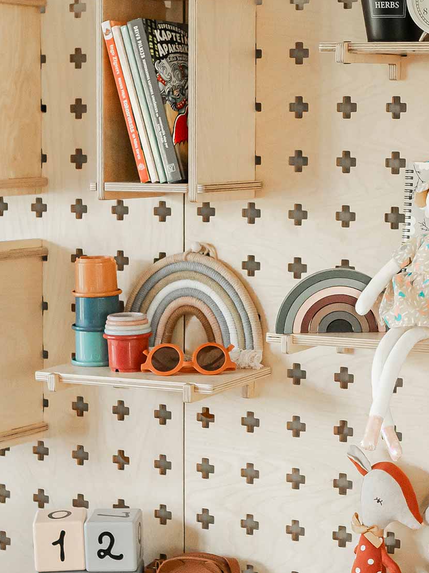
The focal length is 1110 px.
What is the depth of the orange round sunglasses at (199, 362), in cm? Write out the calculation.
Edges: (141, 366), (235, 364)
True size ≈ 15.2 cm
Apparent size = √((235 − 141)² + (366 − 364)²) = 94 px
Depth = focal length × true size / apparent size = 1110 × 15.2 / 94 = 179.5 cm
